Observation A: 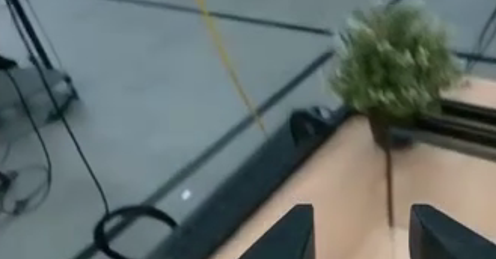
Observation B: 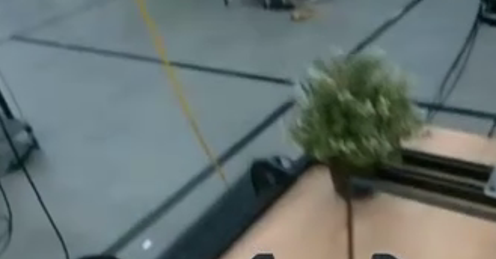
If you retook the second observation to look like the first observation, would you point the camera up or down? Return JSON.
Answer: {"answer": "down"}
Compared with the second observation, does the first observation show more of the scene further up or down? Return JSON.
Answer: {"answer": "down"}
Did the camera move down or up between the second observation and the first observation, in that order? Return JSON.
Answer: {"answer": "down"}
